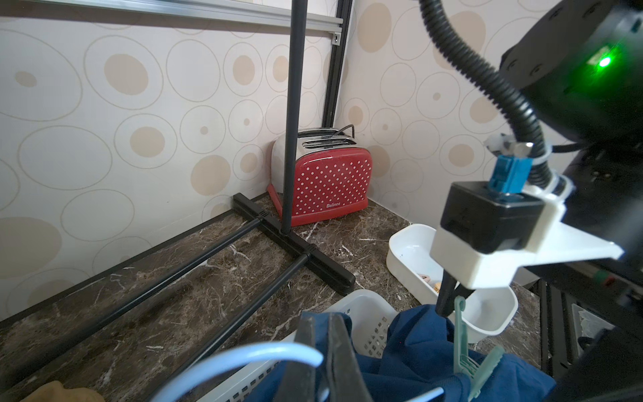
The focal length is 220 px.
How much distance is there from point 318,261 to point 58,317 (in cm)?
45.6

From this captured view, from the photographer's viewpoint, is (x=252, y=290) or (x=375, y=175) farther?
(x=375, y=175)

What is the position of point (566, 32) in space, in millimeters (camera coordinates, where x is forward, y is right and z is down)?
(123, 136, -86)

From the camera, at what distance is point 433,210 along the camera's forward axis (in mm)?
702

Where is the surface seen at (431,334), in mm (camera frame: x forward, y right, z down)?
(289, 145, 161)

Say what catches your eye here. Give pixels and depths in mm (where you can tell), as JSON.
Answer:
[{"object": "teal clothespin", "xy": [466, 351], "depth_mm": 195}, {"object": "pale blue wire hanger", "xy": [244, 358]}]

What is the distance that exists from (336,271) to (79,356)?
1.404ft

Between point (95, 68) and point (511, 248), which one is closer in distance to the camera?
point (511, 248)

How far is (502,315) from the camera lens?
1.403ft

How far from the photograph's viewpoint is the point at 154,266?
46.9 centimetres

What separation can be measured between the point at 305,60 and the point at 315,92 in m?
0.10

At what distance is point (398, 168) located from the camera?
0.73 metres

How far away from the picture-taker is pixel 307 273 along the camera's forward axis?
0.50 m

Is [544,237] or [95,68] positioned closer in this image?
[544,237]

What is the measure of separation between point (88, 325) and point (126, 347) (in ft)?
0.21

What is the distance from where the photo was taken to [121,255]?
0.49 meters

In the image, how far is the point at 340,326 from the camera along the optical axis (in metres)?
0.08

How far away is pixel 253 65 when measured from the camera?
531 mm
